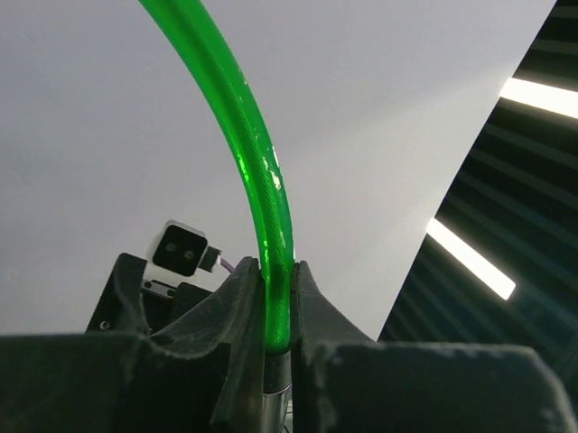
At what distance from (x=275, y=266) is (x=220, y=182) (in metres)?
0.540

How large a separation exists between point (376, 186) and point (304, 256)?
20.3 cm

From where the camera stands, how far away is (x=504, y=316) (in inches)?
108.43

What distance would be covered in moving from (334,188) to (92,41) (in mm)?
452

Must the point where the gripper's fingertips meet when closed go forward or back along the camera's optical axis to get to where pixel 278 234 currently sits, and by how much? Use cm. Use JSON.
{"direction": "back", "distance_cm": 2.8}

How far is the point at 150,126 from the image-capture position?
22.42 inches

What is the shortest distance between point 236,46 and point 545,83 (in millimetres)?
2801

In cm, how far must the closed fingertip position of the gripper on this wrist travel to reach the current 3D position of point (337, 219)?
64.7

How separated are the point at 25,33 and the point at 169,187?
0.866ft

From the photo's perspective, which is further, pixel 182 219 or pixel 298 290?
pixel 182 219

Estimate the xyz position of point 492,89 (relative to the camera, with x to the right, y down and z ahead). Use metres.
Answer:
(0.399, -0.249, 0.762)

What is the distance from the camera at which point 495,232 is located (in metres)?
2.883

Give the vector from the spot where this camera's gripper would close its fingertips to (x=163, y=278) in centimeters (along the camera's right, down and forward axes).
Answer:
(-10.7, 3.7, 19.9)

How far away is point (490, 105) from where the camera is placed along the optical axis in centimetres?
78.2

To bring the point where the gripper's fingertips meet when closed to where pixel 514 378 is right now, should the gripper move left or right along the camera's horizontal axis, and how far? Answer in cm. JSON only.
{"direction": "right", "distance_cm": 2.3}

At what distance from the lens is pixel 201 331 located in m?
0.079

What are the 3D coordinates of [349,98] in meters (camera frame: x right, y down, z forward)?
(0.103, -0.199, 0.663)

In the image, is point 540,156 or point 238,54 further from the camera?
point 540,156

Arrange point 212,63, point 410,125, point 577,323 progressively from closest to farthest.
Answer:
point 212,63, point 410,125, point 577,323

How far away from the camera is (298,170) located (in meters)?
0.698

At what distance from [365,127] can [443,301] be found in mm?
2818

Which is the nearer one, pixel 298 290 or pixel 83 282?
pixel 298 290

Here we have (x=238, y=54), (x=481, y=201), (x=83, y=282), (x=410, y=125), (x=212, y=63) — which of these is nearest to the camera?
(x=212, y=63)

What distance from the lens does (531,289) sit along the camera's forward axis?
2.623 metres

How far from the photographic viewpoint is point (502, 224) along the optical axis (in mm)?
2835

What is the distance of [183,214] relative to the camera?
2.131 feet

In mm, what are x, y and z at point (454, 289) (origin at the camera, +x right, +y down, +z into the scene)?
(1313, 576, 3076)
